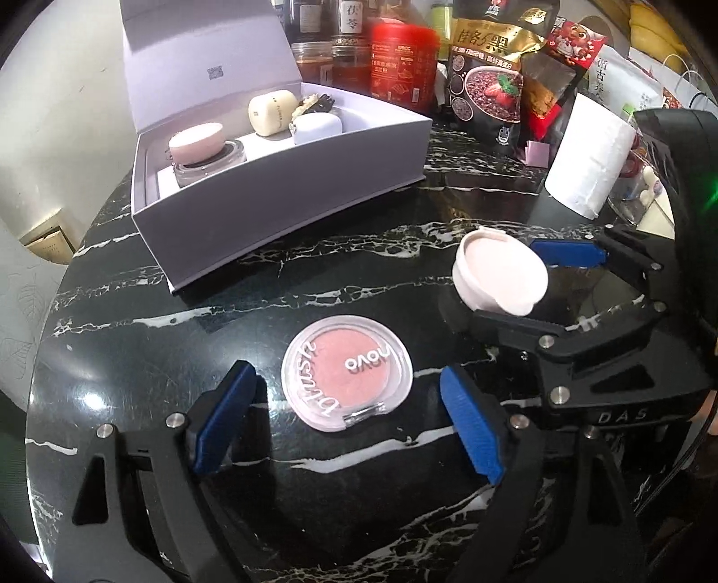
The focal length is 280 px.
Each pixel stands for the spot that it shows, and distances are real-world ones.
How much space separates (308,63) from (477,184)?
27.4 centimetres

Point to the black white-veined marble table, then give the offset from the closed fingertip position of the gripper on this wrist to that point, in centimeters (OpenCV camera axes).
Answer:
[314,278], offset (-2.0, -4.0, 2.5)

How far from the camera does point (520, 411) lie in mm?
107

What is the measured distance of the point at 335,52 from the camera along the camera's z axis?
29.9cm

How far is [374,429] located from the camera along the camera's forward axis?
0.347ft

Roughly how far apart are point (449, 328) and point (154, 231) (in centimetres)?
16.4

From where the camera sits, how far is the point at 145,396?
0.347 ft

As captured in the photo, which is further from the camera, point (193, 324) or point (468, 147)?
point (468, 147)

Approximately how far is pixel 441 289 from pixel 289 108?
0.854ft

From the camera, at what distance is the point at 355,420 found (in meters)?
0.104

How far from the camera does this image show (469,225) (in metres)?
0.192

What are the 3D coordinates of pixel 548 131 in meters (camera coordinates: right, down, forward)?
(0.251, -0.199, 0.240)

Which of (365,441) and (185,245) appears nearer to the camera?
(365,441)

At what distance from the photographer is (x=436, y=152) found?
27.3 cm

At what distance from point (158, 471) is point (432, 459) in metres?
0.102

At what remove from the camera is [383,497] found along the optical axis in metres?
0.087

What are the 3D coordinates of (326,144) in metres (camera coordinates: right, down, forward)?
(-0.015, -0.086, 0.149)

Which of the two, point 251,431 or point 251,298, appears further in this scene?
point 251,298

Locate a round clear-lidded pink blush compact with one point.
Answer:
[347,373]
